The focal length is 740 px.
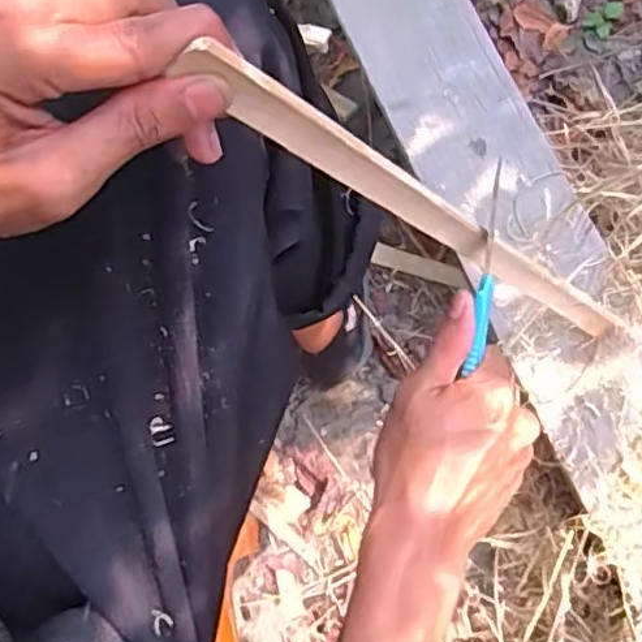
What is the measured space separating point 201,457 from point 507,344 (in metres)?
0.29

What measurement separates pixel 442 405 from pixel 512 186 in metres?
0.28

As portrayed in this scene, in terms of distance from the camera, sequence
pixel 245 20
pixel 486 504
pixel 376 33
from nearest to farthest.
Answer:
1. pixel 245 20
2. pixel 486 504
3. pixel 376 33

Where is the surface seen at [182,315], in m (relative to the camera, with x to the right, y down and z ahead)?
(-0.059, -0.004, 0.329)

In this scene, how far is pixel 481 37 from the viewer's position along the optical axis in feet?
1.99

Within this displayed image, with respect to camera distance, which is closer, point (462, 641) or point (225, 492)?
point (225, 492)

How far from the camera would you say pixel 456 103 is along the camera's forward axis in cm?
60.6

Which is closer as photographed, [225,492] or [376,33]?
[225,492]

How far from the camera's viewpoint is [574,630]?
0.61 m

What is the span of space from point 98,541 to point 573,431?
1.135 ft

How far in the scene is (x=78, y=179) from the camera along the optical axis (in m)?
0.22

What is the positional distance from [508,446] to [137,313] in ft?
0.63

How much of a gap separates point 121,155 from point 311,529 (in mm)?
562

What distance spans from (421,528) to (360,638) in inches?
2.21

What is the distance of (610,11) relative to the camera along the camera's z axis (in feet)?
2.56

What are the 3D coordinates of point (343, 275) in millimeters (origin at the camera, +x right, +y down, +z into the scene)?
(17, -34, 530)

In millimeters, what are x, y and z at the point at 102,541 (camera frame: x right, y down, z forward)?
(-96, 96, 357)

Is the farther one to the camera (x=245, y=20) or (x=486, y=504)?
(x=486, y=504)

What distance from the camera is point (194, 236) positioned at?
13.00 inches

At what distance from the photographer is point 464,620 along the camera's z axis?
2.239 ft

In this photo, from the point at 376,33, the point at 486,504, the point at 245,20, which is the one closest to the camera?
the point at 245,20

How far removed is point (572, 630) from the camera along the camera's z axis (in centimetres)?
61.5

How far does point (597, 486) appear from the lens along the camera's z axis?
0.54 m
